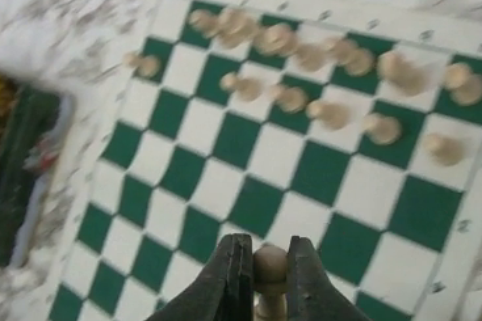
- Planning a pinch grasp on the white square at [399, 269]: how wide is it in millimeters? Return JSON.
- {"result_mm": 33}
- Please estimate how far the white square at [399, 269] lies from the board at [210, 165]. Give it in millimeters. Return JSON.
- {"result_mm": 162}
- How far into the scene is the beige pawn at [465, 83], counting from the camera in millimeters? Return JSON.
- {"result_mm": 296}
